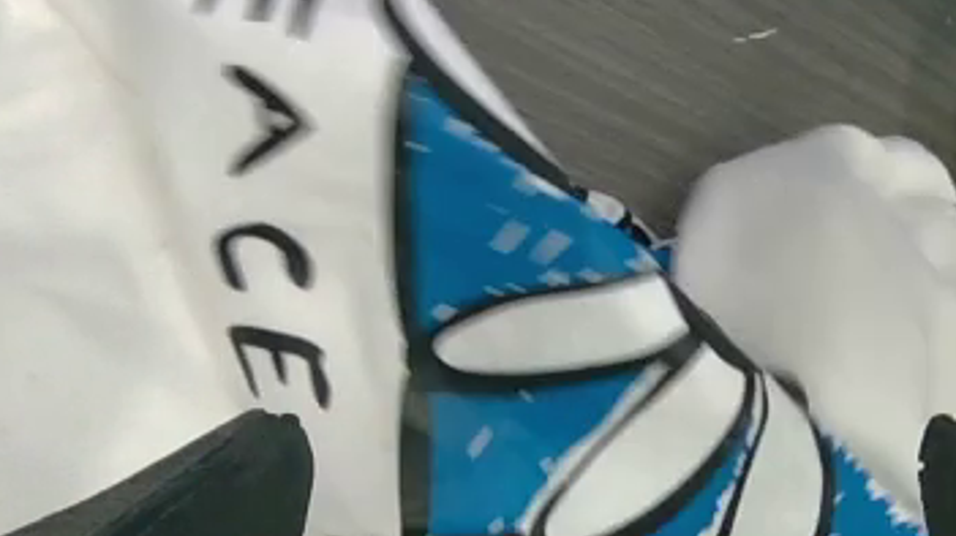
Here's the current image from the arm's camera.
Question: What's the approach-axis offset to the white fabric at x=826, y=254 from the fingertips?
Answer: 143 millimeters

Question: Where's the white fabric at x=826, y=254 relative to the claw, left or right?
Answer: right

